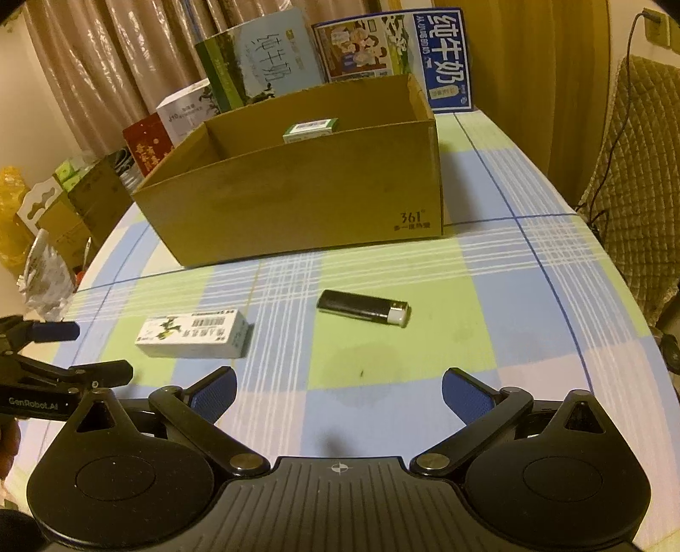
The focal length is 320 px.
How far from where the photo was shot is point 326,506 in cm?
4.5

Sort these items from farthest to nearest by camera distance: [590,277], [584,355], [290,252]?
[290,252]
[590,277]
[584,355]

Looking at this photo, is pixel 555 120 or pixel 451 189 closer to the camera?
pixel 451 189

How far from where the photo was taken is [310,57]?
0.443 metres

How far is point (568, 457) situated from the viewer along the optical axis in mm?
48

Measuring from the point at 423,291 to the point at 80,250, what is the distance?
4.349ft

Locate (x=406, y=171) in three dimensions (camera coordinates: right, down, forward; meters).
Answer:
(0.058, -0.106, 0.258)

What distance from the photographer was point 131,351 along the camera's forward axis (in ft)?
1.022

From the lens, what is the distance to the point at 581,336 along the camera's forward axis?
0.203m

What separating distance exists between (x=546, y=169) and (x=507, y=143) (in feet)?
1.430

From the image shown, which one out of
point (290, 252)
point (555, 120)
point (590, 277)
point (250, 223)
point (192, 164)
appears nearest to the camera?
point (590, 277)

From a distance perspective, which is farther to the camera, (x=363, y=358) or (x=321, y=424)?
(x=363, y=358)

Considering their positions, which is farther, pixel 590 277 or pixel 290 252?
pixel 290 252

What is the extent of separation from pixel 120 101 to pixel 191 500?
1862 millimetres

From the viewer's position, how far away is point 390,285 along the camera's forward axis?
0.291 m

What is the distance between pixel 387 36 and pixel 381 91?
0.194 m

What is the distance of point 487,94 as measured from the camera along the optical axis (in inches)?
22.45

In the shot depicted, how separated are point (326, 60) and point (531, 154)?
0.573 metres

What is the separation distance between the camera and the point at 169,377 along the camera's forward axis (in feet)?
0.903

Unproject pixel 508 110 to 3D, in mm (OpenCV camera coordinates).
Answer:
(402, -440, 592)

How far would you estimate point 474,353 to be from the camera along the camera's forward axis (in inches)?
8.88

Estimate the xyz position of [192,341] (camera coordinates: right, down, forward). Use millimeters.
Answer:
(-135, 44, 265)

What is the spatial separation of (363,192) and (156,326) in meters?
0.248
